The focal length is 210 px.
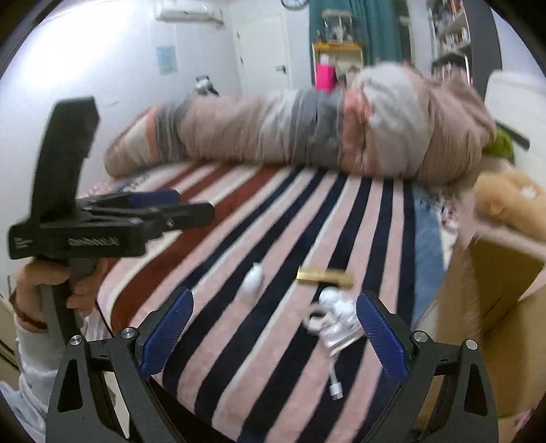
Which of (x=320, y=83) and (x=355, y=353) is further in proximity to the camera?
(x=320, y=83)

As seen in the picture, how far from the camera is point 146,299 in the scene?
31.2 centimetres

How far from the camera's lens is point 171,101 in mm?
651

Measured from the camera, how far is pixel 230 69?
2.531m

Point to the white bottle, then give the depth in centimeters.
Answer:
(252,282), 31.2 centimeters

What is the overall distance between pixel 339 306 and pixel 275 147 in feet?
1.625

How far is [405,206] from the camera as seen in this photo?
45.3 cm

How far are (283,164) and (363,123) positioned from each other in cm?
29.5

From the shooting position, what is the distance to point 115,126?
5.046 feet

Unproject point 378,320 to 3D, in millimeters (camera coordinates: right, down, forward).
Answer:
(51, 42, 84)

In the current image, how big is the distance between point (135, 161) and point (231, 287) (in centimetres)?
76.1

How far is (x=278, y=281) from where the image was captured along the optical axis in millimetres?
330

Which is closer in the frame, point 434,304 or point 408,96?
point 434,304

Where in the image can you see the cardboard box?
[495,317]

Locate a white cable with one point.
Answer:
(336, 388)

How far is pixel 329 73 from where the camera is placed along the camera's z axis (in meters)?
1.911

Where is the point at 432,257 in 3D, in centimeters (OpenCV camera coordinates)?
(31.1, 4.9, 32.1)

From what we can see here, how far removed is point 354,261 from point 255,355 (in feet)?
0.733

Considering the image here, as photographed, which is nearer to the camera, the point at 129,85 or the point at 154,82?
the point at 129,85

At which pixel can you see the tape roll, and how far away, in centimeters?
(316, 319), 26.6 centimeters

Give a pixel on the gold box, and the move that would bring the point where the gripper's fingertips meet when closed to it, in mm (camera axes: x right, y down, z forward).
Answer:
(324, 276), offset (79, 31, 183)

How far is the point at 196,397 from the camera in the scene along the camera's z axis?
0.193m
